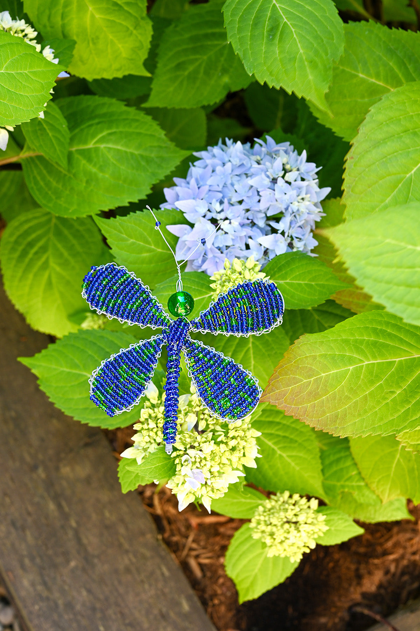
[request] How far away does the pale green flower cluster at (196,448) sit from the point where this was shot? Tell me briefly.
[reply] Around 46.7 cm.
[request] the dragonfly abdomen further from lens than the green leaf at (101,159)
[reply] No.
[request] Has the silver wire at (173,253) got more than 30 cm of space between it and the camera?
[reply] Yes.
